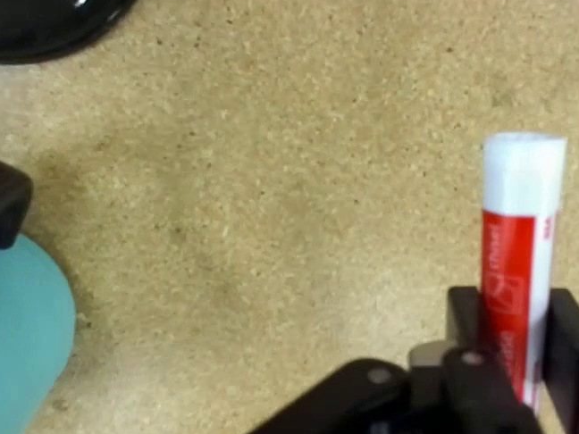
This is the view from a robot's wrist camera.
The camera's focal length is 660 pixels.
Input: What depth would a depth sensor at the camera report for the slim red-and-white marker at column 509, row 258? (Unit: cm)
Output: 14.3 centimetres
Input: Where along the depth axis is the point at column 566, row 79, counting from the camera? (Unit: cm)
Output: 26.3 centimetres
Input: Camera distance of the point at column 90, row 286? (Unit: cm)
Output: 30.6 centimetres
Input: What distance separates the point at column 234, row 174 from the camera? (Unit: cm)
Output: 28.6 centimetres
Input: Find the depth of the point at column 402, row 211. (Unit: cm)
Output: 28.8 centimetres
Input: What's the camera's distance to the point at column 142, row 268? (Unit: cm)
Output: 30.3 centimetres
